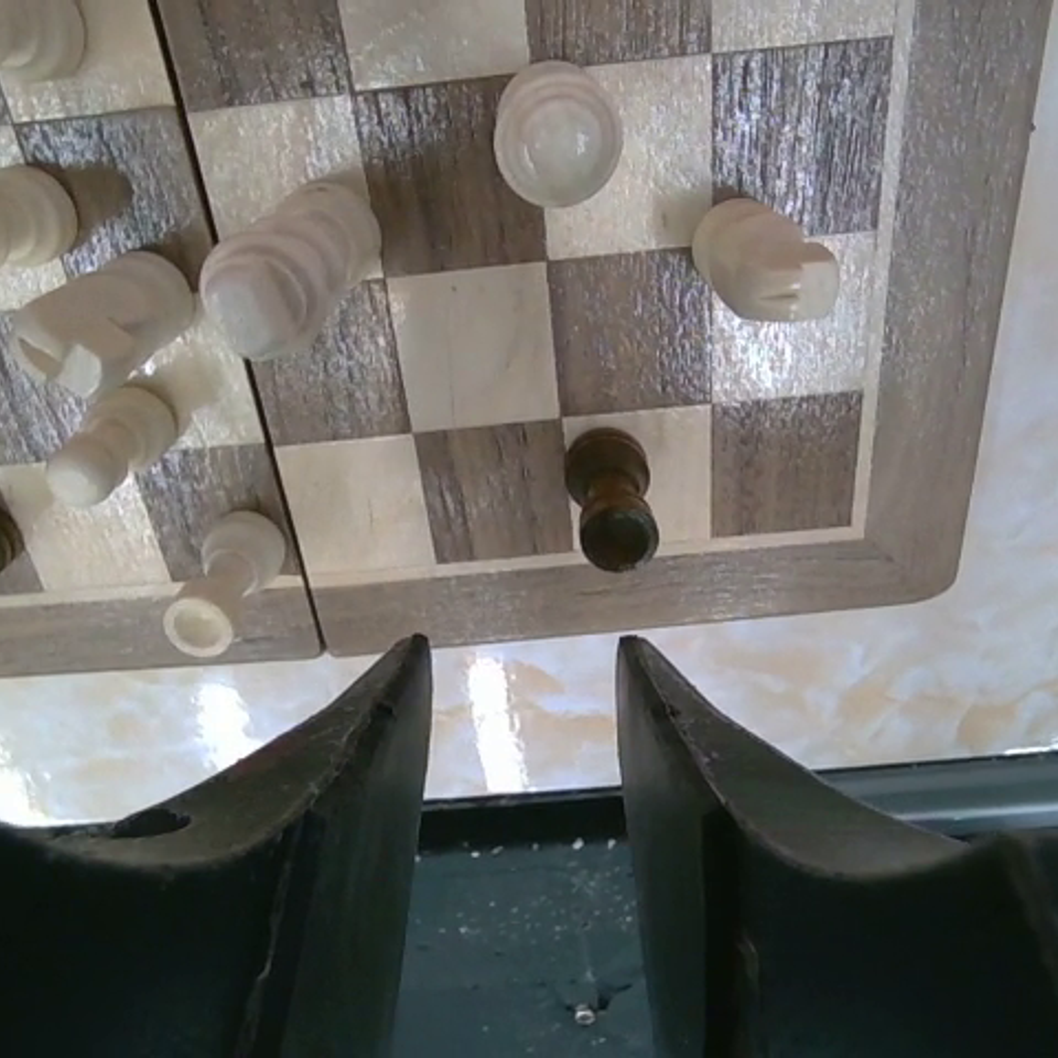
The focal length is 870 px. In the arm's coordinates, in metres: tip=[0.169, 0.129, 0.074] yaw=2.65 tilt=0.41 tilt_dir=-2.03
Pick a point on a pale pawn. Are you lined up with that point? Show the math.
Pale pawn: pixel (14, 219)
Spot straight below the gripper: (530, 544)
Gap right in the picture: about -0.083 m
Gap up in the picture: about 0.068 m
Picture right, in the arm's axes = (cos(yaw), sin(yaw)) = (cos(2.65), sin(2.65)) = (-0.882, 0.472)
Picture up, in the arm's axes = (-sin(yaw), cos(yaw)) = (-0.472, -0.882)
Move = gap right * picture right + gap up * picture up = -0.083 * (-0.882, 0.472) + 0.068 * (-0.472, -0.882) = (0.041, -0.099) m
Goal = tip + move = (0.169, 0.129) + (0.041, -0.099) = (0.210, 0.030) m
Distance to move = sqrt(0.041^2 + (-0.099)^2) = 0.107 m
Lined up (within 0.02 m)? 0.107 >= 0.02, so no
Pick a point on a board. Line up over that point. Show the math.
Board: pixel (78, 605)
Spot straight below the gripper: (530, 544)
Gap right in the picture: about -0.101 m
Gap up in the picture: about -0.017 m
Picture right, in the arm's axes = (cos(yaw), sin(yaw)) = (cos(2.65), sin(2.65)) = (-0.882, 0.472)
Picture up, in the arm's axes = (-sin(yaw), cos(yaw)) = (-0.472, -0.882)
Move = gap right * picture right + gap up * picture up = -0.101 * (-0.882, 0.472) + (-0.017) * (-0.472, -0.882) = (0.097, -0.033) m
Goal = tip + move = (0.169, 0.129) + (0.097, -0.033) = (0.266, 0.096) m
Distance to move = sqrt(0.097^2 + (-0.033)^2) = 0.102 m
Lined up already (within 0.02 m)? 0.102 >= 0.02, so no
